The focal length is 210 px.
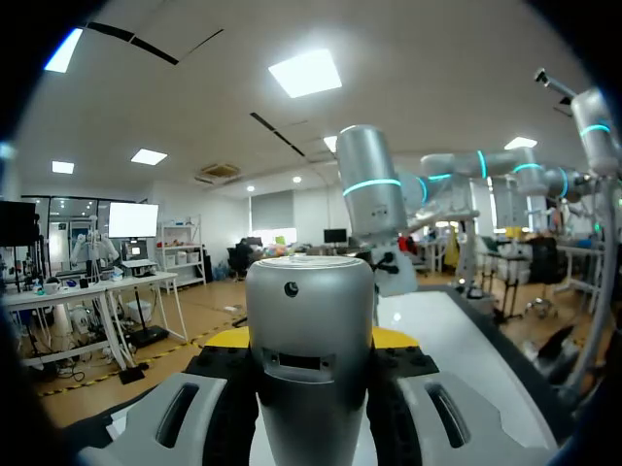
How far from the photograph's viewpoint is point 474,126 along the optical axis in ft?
7.134

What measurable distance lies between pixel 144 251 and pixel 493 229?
266.04 inches

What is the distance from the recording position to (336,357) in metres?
0.065

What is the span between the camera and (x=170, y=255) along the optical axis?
12.186ft

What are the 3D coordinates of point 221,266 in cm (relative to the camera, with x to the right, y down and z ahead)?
(-258.6, 72.3, 519.1)

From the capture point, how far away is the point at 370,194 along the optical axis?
0.293m

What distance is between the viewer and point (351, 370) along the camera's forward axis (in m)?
0.067

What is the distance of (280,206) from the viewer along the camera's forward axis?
5.565 metres

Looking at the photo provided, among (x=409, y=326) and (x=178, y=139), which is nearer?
(x=409, y=326)

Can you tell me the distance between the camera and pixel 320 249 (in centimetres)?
502.1

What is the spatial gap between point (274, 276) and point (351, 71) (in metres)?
2.305

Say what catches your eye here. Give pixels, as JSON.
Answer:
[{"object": "probe", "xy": [311, 359]}]

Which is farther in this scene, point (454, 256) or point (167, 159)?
point (454, 256)

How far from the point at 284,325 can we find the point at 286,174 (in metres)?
4.815

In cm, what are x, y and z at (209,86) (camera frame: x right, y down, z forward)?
(-112.1, -162.0, 150.3)

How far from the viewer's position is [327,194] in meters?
5.255

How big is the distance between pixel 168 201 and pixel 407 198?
524.4 centimetres

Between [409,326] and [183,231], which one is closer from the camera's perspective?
[409,326]
